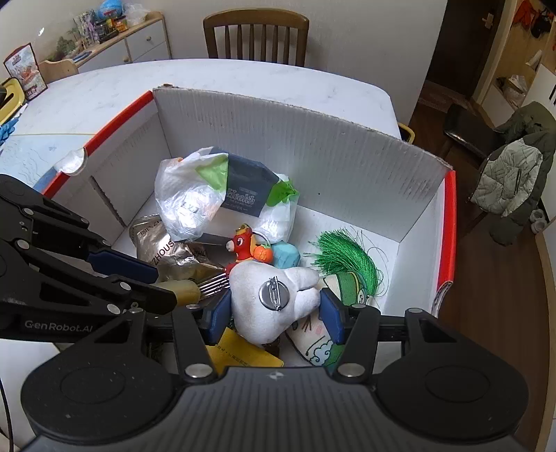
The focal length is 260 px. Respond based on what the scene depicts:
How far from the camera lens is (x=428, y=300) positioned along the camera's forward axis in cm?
12.2

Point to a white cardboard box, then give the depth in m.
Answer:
(312, 149), 0.203 m

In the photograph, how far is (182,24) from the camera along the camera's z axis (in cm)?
92.0

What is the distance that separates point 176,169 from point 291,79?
0.35m

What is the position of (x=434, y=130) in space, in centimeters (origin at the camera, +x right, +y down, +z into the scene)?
(124.3, -79.9, 164.6)

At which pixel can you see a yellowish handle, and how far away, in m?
[184, 292], 0.182 m

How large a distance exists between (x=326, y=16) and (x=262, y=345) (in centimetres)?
119.1

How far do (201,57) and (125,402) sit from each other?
1449mm

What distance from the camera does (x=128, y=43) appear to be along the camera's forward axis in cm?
76.6

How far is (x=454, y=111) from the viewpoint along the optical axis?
0.99 metres

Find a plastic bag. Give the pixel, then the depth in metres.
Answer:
(208, 201), 0.183 metres

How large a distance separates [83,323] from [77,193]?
151 mm

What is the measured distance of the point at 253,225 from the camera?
214mm

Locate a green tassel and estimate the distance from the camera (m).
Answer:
[343,257], 0.221 m

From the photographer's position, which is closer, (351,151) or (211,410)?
(211,410)

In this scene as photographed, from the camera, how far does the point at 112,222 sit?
22.8cm

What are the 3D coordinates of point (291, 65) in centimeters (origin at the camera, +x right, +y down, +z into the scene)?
(7.0, -72.2, 95.7)

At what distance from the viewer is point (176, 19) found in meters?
0.89

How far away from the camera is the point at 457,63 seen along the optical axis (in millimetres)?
1702

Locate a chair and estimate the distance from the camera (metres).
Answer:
(255, 38), 0.894 metres

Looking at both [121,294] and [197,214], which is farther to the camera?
[197,214]

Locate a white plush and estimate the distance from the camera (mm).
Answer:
(274,302), 133 mm

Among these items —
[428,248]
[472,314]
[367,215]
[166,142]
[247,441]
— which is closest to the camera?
[247,441]
